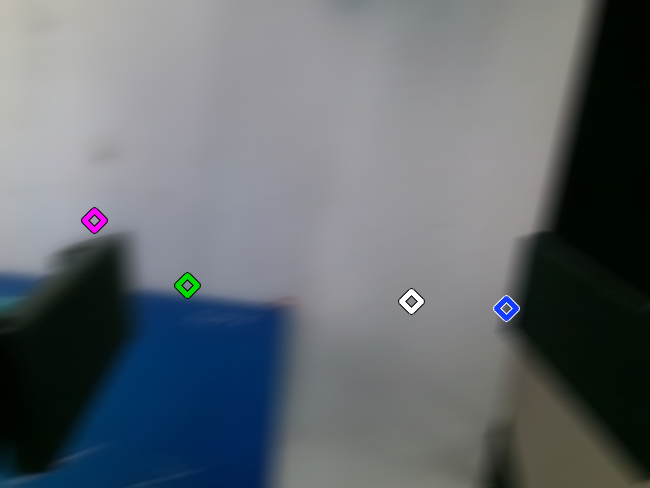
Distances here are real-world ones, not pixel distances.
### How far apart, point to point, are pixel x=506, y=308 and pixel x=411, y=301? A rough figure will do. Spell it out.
Six centimetres

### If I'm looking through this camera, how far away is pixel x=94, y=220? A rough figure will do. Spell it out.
Twenty-five centimetres

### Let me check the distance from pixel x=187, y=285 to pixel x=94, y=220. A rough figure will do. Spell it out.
Seven centimetres

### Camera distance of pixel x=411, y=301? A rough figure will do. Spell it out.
Twenty-seven centimetres

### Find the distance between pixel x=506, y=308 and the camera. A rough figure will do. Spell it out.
Twenty-seven centimetres

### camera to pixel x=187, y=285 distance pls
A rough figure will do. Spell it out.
Twenty-six centimetres

